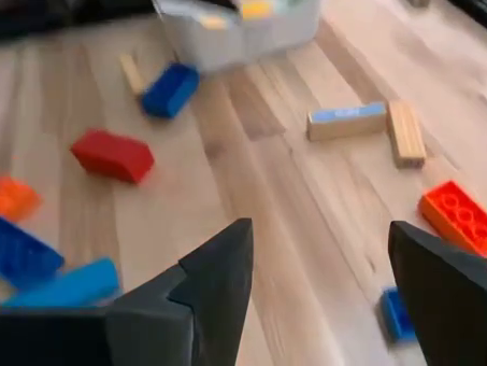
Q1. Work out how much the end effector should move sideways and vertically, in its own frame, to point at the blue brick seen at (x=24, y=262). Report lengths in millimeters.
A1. Move the gripper 205mm left and 91mm down.

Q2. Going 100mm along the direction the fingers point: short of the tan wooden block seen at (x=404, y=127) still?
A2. yes

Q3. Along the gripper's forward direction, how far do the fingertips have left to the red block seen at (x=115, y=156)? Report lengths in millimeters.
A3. About 186mm along the axis.

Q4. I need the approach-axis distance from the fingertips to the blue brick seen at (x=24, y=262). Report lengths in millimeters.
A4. It's 114mm.

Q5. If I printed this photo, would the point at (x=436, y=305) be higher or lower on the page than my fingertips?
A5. In the photo, the point at (x=436, y=305) appears lower than the fingertips.

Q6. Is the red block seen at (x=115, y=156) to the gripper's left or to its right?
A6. Left!

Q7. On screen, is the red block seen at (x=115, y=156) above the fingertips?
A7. Yes.

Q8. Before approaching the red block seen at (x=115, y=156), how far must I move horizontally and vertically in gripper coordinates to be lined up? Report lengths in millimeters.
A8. The gripper should go 162mm left and 34mm down.

